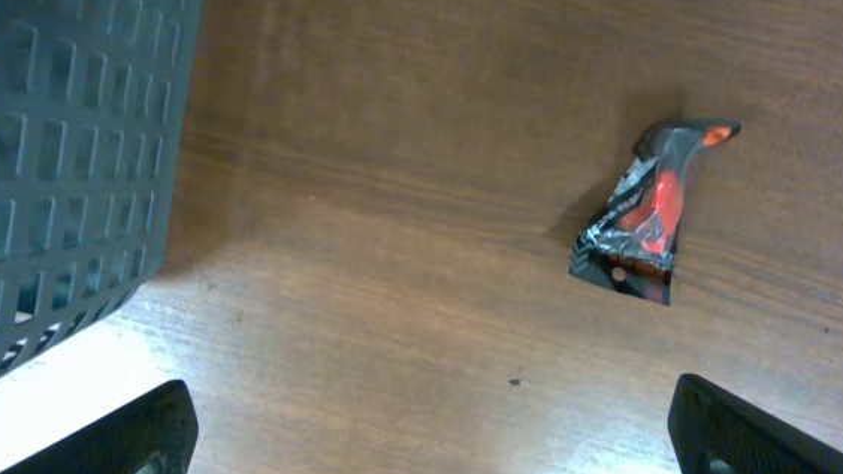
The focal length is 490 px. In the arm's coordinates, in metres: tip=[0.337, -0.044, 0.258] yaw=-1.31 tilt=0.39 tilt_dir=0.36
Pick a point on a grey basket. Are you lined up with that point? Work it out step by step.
Grey basket: pixel (78, 30)
Spot straight below the gripper: (450, 255)
Error right in the picture ≈ -0.174 m
Error up in the picture ≈ 0.118 m
Picture right, in the arm's axes = (cos(yaw), sin(yaw)) = (cos(-1.31), sin(-1.31)) = (0.258, -0.966)
Picture up, in the arm's axes = (-sin(yaw), cos(yaw)) = (0.966, 0.258)
Move = error right × picture right + error up × picture up = -0.174 × (0.258, -0.966) + 0.118 × (0.966, 0.258) = (0.069, 0.199) m
New position = tip + move = (0.337, -0.044) + (0.069, 0.199) = (0.406, 0.155) m
Length of the move = √(0.069² + 0.199²) = 0.211 m
Lined up (within 0.02 m)? 0.211 ≥ 0.02, so no
